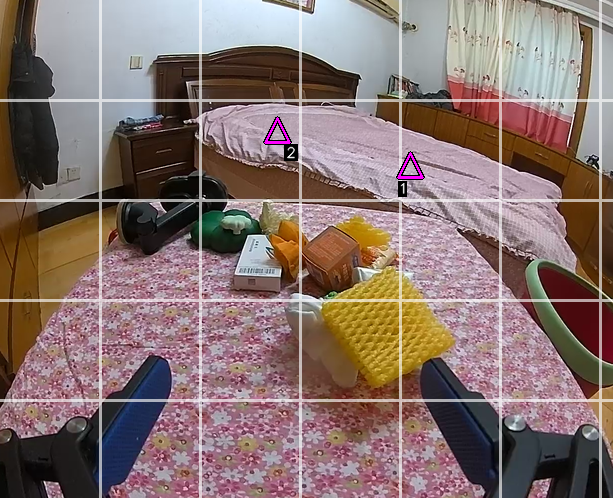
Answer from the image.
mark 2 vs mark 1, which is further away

mark 2

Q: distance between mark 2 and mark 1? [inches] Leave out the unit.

30.4

